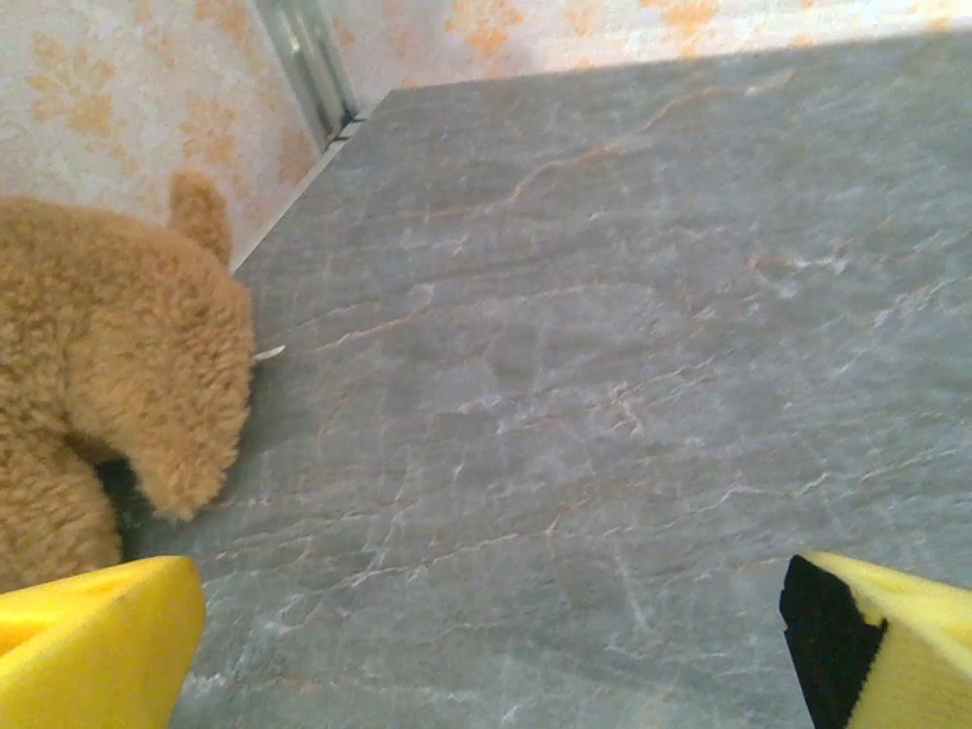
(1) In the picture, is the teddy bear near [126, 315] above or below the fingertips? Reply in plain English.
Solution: The teddy bear near [126, 315] appears above the fingertips in the picture.
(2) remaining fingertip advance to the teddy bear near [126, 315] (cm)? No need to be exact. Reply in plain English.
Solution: Along the gripper's pointing direction, the teddy bear near [126, 315] lies ahead of the fingertips by 12 centimeters.
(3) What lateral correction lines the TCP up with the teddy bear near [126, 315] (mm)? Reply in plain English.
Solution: Lining my fingers up with the teddy bear near [126, 315] takes a sideways move of 124 millimeters to the left.
